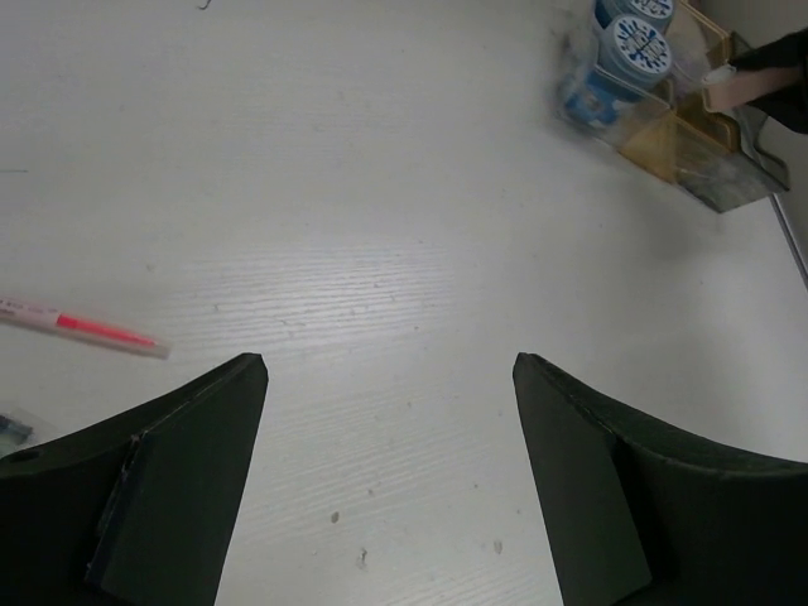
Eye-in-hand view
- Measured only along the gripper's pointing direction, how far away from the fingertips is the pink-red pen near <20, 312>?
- around 69 mm
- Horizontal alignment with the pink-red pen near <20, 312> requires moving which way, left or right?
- left
